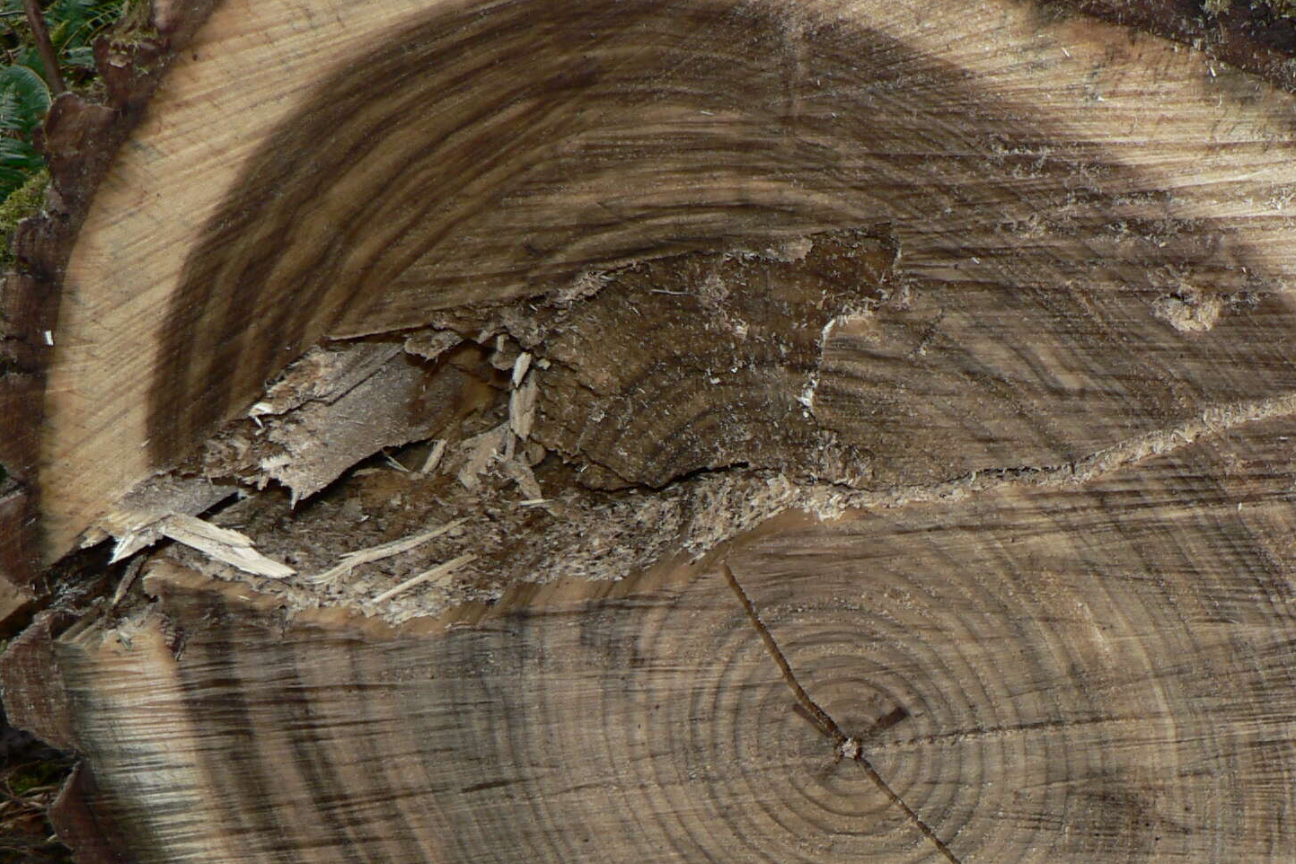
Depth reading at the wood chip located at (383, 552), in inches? 22.1
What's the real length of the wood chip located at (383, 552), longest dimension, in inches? 1.9
